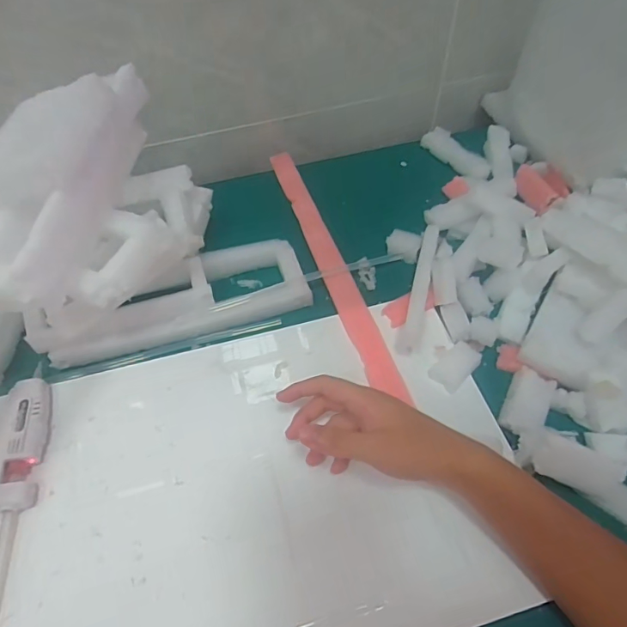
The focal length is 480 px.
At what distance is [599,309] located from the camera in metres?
0.463

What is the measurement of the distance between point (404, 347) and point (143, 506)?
284mm

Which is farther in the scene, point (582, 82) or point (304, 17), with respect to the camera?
point (304, 17)

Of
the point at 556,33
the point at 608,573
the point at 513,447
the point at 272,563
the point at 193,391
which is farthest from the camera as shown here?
the point at 556,33

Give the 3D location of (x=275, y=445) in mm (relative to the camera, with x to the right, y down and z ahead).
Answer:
(-34, 118, 431)

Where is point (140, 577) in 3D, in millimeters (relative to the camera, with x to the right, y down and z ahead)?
(-136, 208, 378)

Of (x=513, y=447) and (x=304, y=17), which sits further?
(x=304, y=17)

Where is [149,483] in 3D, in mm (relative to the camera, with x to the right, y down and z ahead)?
(-144, 149, 421)

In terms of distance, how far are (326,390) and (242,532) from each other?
135 millimetres

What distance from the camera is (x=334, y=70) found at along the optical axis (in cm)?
63.7

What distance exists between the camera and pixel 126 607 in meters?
0.366

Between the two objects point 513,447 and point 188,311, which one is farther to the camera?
point 188,311

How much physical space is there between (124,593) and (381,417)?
24.1 cm

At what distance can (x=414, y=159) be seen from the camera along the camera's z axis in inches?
27.06

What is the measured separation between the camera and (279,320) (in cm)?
52.8

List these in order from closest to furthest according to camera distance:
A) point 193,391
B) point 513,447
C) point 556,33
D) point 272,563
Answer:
point 272,563, point 513,447, point 193,391, point 556,33

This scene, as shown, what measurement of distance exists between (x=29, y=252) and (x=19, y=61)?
0.302 metres

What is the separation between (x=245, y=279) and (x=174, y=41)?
0.932 ft

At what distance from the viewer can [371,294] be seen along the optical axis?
0.548m

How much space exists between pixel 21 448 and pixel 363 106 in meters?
0.597

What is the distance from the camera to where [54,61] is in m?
0.528

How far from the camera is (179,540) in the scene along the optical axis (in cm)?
39.4

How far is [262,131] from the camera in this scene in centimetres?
71.1
